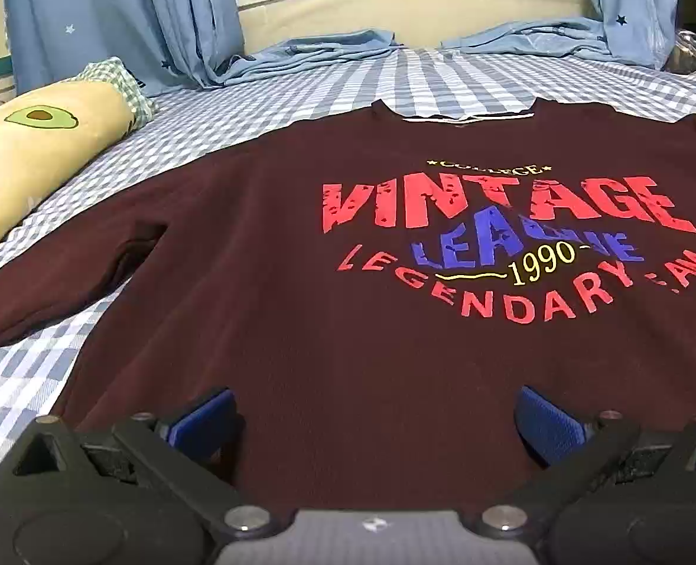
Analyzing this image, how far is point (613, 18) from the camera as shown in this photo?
88.9 cm

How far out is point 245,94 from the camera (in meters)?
0.94

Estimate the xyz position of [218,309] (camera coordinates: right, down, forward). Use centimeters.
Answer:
(-6.6, 1.3, 21.7)

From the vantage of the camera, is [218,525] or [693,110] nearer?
[218,525]

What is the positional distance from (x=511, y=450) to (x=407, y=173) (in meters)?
0.27

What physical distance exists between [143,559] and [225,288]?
0.634ft

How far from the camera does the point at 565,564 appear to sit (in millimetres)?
44

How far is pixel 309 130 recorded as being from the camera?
48.4cm

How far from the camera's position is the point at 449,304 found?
20.3 cm

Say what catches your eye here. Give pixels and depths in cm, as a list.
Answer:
- shirt [372,300]: 21.0 cm

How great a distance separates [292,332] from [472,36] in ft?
4.15

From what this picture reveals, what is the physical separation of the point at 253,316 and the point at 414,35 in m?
1.33

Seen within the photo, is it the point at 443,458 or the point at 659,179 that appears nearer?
the point at 443,458

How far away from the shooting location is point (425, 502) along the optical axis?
0.387ft

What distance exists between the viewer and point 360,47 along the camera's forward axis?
3.793 ft

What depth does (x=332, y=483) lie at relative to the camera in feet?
0.43

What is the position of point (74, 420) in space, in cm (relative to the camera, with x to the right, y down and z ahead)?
(-12.6, 6.2, 16.4)

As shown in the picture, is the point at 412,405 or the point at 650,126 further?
the point at 650,126
